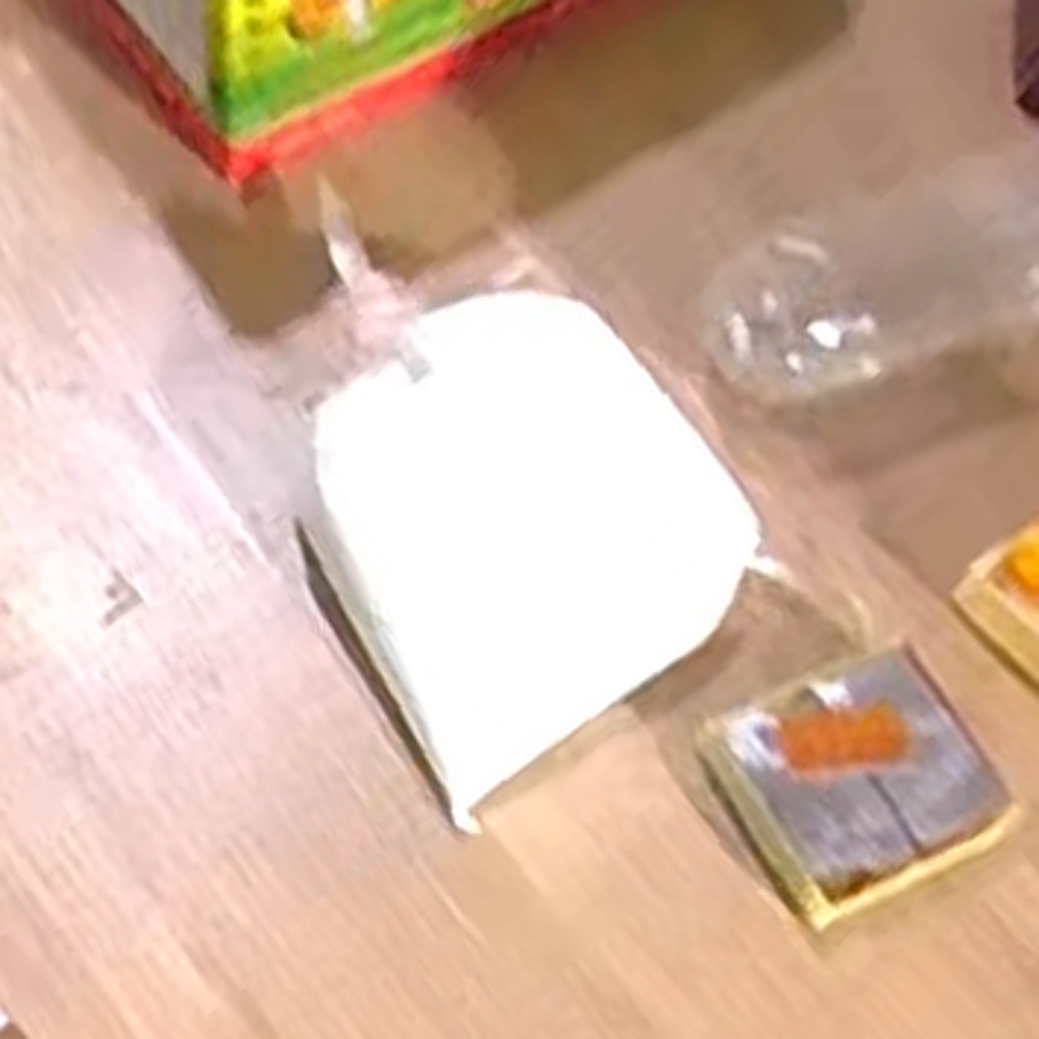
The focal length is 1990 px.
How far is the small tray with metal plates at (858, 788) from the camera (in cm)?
55.2
